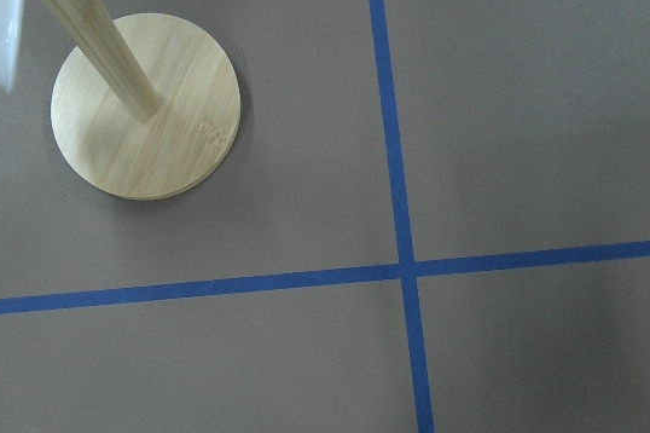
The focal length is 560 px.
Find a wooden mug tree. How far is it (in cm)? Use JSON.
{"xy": [145, 105], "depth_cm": 34.8}
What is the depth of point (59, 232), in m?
0.374
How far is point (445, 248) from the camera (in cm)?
36.2
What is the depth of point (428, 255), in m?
0.362
